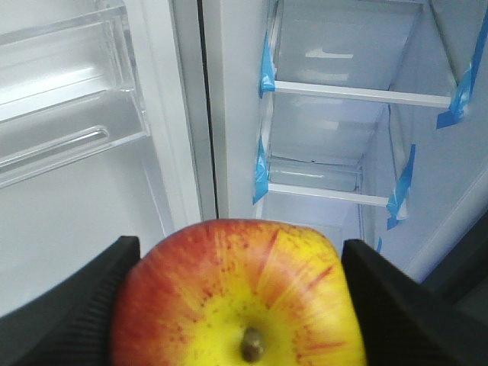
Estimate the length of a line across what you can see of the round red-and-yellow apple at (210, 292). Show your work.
Physical size ≈ 5.8 cm
Edge pixels: (118, 292), (348, 292)
Apparent size = 348 - 118 = 230 px
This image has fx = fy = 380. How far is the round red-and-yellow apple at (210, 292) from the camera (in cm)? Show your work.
Depth = focal length · physical size / apparent size = 380 · 5.8 / 230 = 9.6 cm
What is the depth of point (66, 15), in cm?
24.9
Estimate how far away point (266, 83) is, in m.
0.576
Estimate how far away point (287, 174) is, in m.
1.187
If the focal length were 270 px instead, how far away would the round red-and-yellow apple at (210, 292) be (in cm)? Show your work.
Depth = focal length · physical size / apparent size = 270 · 5.8 / 230 = 6.8 cm
